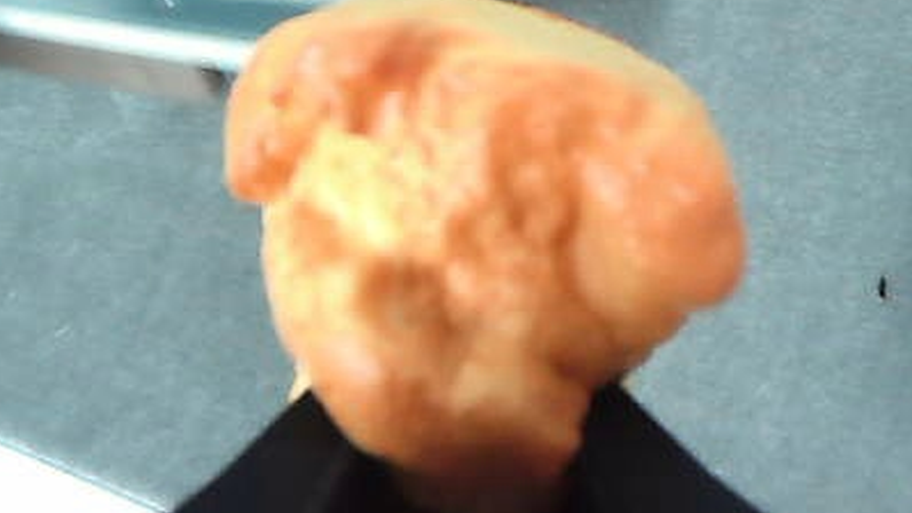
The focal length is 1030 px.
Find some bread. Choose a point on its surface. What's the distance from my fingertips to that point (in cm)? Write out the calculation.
Where the fingertips would meet: at (466, 354), depth ≈ 12.3 cm
Bread: at (482, 223), depth ≈ 8.5 cm
Ahead = object depth - fingertip depth = 8.5 - 12.3 = -3.8 cm
Right of the fingertips ≈ 0.1 cm
Down from the fingertips ≈ -2.0 cm
Total distance = √(ahead² + right² + down²) = √((-3.8)² + 0.1² + (-2.0)²) = 4.3 cm
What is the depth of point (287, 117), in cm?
9.0
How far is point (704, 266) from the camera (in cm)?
8.7
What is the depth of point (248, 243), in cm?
38.1
